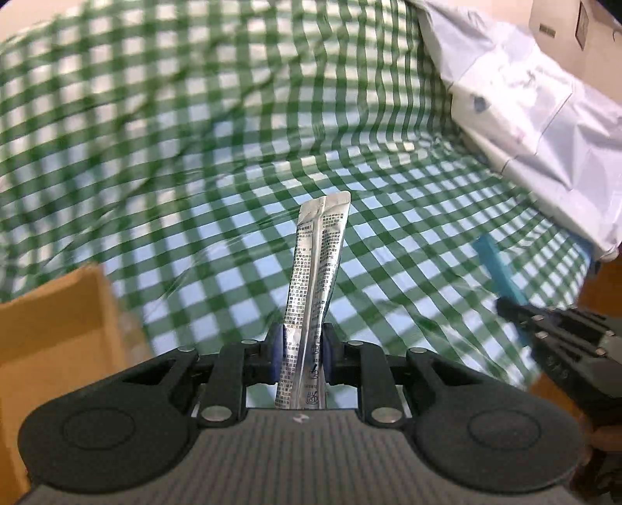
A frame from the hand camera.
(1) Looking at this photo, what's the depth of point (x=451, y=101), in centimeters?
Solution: About 71.5 centimeters.
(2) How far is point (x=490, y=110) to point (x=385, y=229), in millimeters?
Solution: Roughly 525 millimeters.
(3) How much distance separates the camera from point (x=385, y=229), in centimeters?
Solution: The camera is 50.4 centimeters from point (x=385, y=229).
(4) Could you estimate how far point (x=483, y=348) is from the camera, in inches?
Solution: Point (x=483, y=348) sits about 13.9 inches away.
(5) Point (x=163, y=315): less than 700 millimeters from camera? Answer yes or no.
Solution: yes
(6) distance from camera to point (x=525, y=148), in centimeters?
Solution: I'd say 60.8 centimeters.
